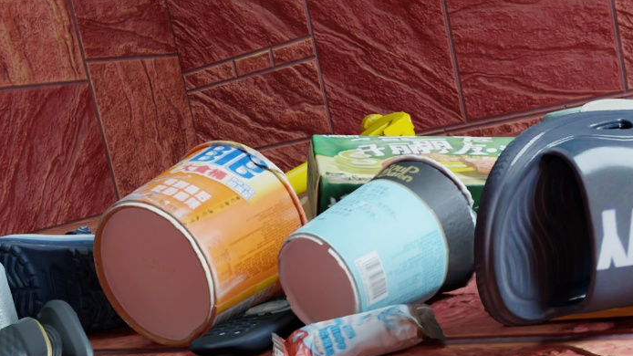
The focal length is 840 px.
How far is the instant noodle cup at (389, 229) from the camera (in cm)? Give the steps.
Endpoints: (278, 252), (474, 252)
Actual span ~ 13.8 cm
Apparent span = 474 - 278 = 196 px
Distance = focal length * actual span / apparent span = 840 * 13.8 / 196 = 59.1 cm
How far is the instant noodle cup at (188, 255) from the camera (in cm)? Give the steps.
Endpoints: (112, 306), (289, 181)
Actual span ~ 17.3 cm
Apparent span = sqrt((289 - 112)**2 + (306 - 181)**2) = 217 px
Distance = focal length * actual span / apparent span = 840 * 17.3 / 217 = 67.0 cm
